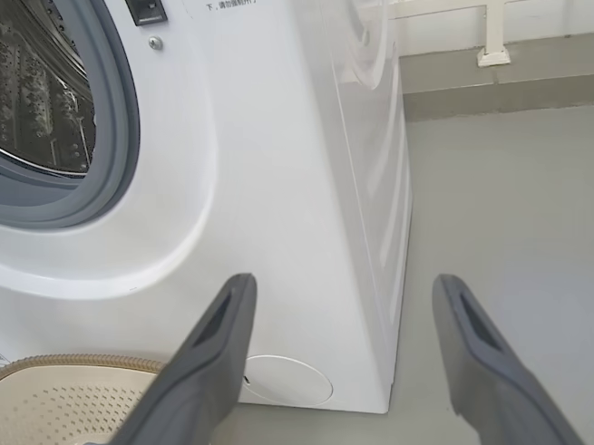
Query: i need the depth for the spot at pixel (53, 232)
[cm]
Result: 44 cm
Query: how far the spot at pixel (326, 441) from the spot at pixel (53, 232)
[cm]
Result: 36 cm
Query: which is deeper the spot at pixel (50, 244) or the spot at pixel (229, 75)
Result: the spot at pixel (50, 244)
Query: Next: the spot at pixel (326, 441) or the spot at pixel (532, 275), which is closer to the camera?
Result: the spot at pixel (326, 441)
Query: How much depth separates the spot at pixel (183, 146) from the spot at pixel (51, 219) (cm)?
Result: 9 cm
